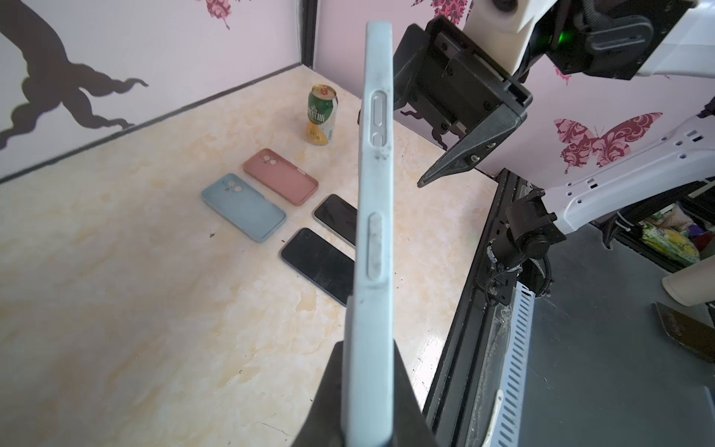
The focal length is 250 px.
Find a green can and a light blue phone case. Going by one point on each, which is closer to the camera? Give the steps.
Green can: pixel (324, 97), depth ≈ 53.2 cm
Light blue phone case: pixel (229, 196), depth ≈ 46.9 cm
Depths: 46.9 < 53.2
Closer to the camera: light blue phone case
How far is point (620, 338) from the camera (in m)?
0.487
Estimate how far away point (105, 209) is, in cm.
40.6
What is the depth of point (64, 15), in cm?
39.3
